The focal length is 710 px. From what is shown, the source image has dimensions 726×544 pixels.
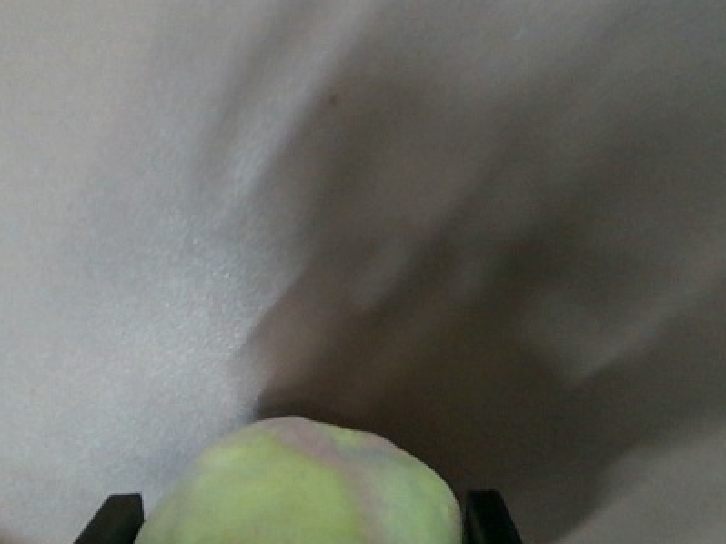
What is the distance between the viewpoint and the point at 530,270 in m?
0.137

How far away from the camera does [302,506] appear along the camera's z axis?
4.90 inches

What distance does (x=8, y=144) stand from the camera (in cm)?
15.5

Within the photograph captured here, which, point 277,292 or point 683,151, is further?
point 277,292

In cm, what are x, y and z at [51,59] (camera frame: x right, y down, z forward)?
(-6.4, -4.4, 14.2)

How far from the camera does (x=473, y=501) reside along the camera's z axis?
0.480ft

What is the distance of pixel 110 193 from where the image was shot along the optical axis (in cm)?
15.4

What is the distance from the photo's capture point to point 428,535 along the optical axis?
12.7 cm

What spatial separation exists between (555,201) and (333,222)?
4.4 cm

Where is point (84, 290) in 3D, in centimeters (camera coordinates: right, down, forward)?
(-6.7, 0.4, 16.9)

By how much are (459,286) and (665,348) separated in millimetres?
41

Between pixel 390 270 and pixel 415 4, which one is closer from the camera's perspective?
pixel 415 4

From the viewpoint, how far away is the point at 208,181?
146mm

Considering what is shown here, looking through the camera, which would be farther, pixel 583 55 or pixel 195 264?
pixel 195 264

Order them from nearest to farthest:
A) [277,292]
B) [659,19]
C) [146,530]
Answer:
1. [659,19]
2. [146,530]
3. [277,292]

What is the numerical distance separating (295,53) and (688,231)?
0.078 m

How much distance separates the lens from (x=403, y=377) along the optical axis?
0.157 m

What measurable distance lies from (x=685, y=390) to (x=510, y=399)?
0.035 meters

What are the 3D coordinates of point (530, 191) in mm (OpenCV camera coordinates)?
(31, -15, 130)

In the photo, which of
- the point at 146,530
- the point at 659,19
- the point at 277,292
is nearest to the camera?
the point at 659,19

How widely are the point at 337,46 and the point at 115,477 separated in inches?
5.46

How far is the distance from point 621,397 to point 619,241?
3.5 centimetres

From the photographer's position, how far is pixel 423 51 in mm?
123
